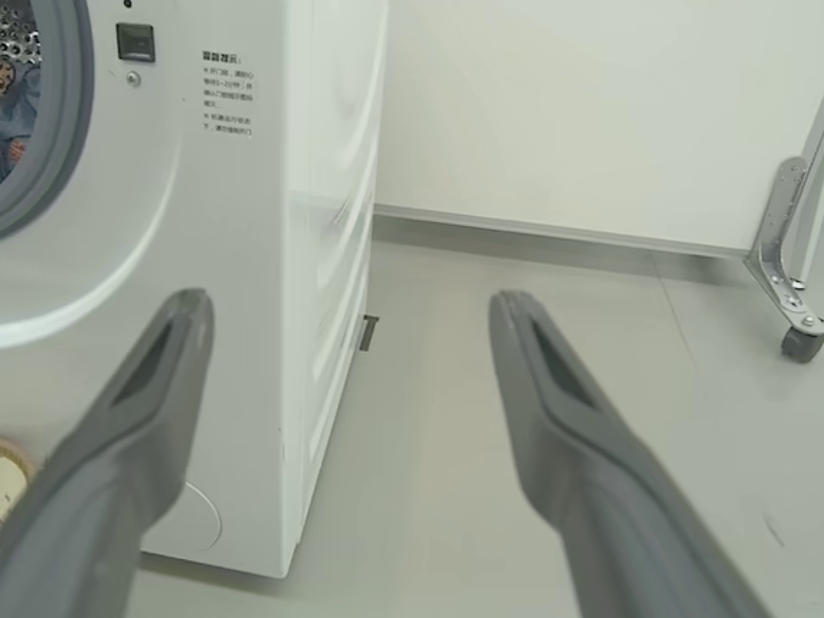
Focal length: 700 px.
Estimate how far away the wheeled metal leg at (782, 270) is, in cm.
101.9
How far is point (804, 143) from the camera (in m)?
0.962
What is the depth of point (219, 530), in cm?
58.0
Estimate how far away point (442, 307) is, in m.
1.060
